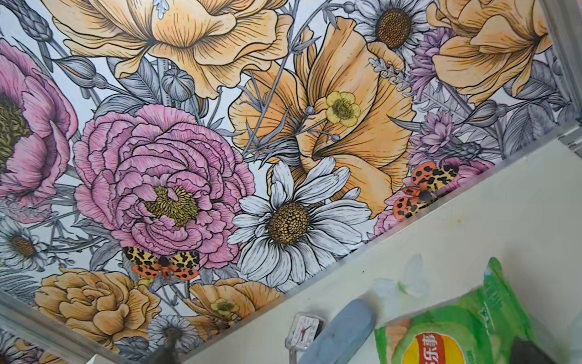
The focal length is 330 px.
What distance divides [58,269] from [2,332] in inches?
7.59

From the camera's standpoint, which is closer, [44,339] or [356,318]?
[356,318]

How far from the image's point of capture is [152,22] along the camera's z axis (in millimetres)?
531

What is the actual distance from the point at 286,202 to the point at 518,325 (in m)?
0.437

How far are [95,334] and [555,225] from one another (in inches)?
40.52

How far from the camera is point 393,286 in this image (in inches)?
21.84

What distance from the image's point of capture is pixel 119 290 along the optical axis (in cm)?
83.9

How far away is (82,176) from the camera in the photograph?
687mm

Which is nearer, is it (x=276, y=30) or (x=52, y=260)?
(x=276, y=30)

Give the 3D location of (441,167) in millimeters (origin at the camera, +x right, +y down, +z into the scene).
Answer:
(288, -24, 596)

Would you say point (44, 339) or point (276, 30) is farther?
point (44, 339)

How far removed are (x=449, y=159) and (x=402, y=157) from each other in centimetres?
9.2

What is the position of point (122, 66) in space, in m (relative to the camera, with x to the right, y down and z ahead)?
(-0.259, -0.172, 0.572)

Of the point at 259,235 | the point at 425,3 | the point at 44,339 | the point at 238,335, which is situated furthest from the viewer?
the point at 44,339

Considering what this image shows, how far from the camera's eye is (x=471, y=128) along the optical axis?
0.550m

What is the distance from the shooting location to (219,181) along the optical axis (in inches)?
25.98

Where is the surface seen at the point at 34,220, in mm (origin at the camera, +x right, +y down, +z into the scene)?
(-494, 69, 754)

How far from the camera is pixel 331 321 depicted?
0.562 metres

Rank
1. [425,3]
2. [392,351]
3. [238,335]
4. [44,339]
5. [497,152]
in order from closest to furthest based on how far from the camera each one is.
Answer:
[392,351] → [425,3] → [497,152] → [238,335] → [44,339]

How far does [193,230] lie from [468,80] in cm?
58.9

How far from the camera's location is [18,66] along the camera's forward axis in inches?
23.39

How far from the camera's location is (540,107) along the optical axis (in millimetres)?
516

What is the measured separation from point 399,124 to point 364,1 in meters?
0.197
